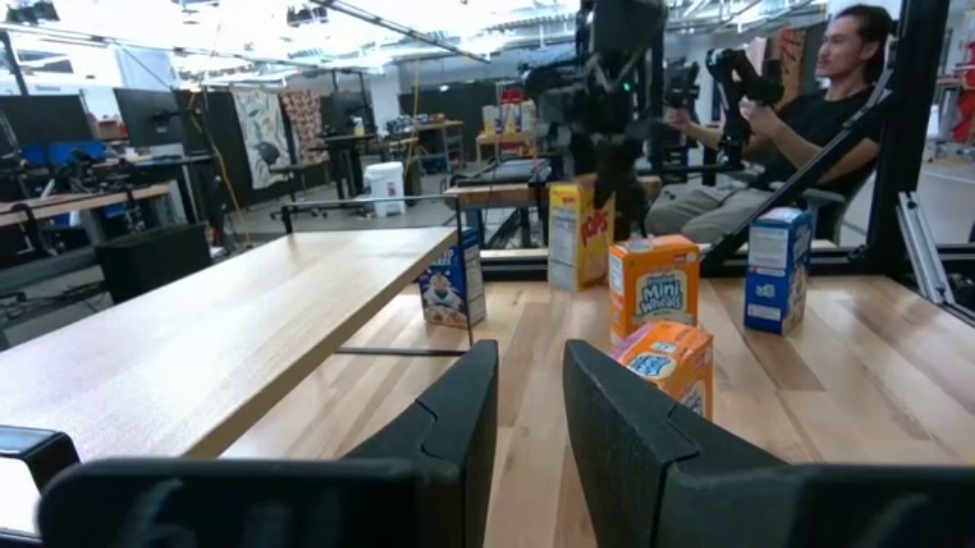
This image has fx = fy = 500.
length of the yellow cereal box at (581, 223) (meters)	0.130
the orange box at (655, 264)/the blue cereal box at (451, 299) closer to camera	orange box
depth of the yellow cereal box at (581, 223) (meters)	0.567
